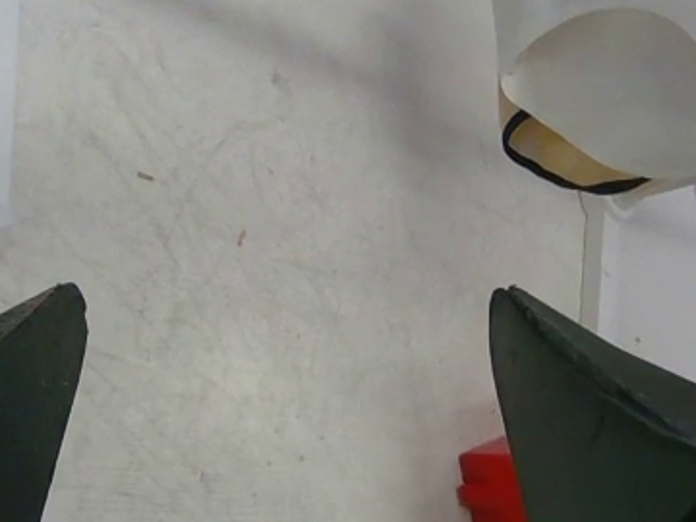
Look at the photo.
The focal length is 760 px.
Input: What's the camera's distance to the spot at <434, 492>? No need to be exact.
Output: I'd say 0.54 metres.
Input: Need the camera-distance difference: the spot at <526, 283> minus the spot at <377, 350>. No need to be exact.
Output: About 0.13 metres further away.
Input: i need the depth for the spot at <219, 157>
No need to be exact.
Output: Roughly 0.47 metres.
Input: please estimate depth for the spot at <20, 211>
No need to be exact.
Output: Looks like 0.38 metres.
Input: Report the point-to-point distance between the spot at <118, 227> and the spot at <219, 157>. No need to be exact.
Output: That's roughly 0.08 metres.
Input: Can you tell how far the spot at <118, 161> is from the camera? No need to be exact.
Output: Around 0.42 metres.
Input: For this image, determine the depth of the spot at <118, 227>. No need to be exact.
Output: Somewhere near 0.41 metres.
